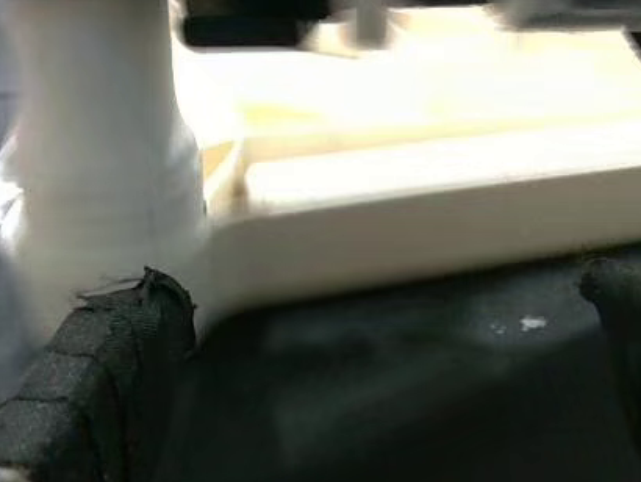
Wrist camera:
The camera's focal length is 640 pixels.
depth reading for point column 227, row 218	0.163 metres.
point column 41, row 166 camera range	0.135 metres.
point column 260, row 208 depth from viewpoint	0.168 metres.
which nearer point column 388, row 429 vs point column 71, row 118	Point column 71, row 118.
